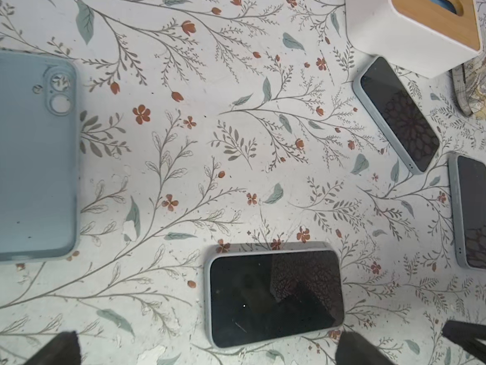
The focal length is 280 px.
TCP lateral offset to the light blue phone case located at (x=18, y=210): 14.4 cm left
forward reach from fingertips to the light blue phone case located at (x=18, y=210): 11.5 cm
